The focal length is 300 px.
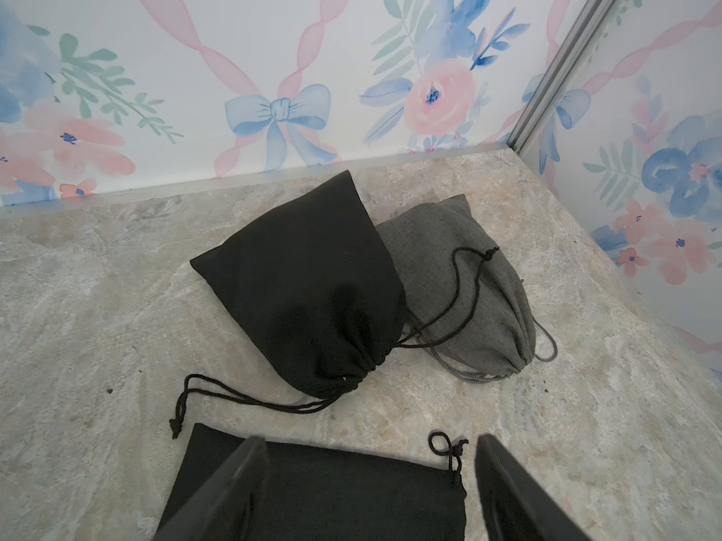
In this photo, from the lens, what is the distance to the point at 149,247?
364 mm

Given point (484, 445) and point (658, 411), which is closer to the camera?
point (484, 445)

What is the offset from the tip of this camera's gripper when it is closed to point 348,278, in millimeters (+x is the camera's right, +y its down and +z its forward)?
(-15, -45, 168)

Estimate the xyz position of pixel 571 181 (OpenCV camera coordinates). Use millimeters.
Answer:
(422, -167, 590)

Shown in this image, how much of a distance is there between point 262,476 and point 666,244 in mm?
659

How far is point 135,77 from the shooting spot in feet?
1.107

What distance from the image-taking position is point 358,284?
262 millimetres

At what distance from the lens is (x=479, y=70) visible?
0.494m

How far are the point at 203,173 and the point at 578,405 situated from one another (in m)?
0.567

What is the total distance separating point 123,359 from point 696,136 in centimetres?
76.3

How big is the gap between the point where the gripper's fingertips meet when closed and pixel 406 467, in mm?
226

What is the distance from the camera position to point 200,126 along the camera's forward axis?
0.399 meters

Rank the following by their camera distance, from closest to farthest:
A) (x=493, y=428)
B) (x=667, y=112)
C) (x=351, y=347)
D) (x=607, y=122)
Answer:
(x=351, y=347), (x=493, y=428), (x=667, y=112), (x=607, y=122)

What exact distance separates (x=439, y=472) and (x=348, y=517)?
0.301ft

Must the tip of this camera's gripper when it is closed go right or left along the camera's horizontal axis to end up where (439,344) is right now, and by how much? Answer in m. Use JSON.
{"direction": "right", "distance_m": 0.082}

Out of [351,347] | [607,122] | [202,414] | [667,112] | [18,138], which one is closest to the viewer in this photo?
[351,347]

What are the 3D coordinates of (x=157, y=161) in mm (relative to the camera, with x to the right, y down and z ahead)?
(-266, -134, 411)

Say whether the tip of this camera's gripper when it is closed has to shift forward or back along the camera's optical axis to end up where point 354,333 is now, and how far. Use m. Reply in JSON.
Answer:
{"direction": "forward", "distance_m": 0.163}

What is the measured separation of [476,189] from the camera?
1.730 ft

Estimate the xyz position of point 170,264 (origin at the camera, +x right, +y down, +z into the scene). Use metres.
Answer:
(-0.218, -0.006, 0.357)

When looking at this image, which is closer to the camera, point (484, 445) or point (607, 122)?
point (484, 445)

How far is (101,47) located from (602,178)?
736mm

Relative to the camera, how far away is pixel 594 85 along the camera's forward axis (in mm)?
521

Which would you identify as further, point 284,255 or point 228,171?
point 228,171

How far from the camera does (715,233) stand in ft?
1.373

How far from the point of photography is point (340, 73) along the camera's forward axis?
41.6 cm

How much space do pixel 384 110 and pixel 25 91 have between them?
16.12 inches
